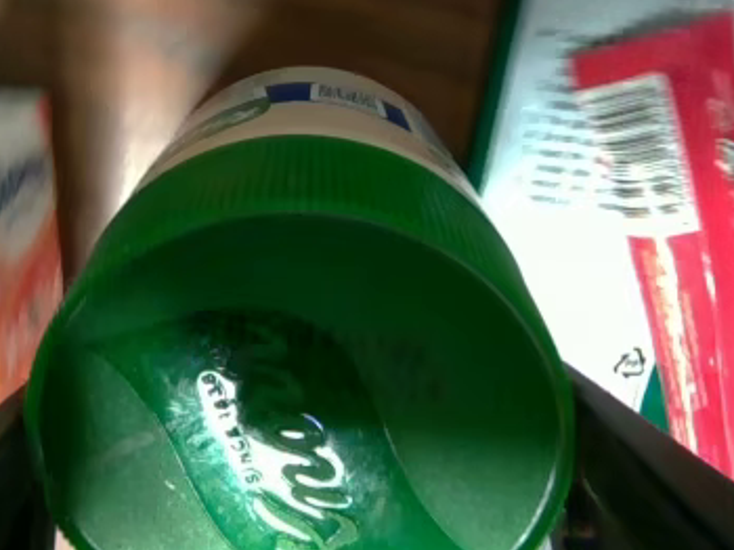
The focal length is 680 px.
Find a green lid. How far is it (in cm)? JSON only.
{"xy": [298, 395], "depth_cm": 7.4}
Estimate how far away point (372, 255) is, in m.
0.07
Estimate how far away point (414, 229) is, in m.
0.07
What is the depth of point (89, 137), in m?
0.16
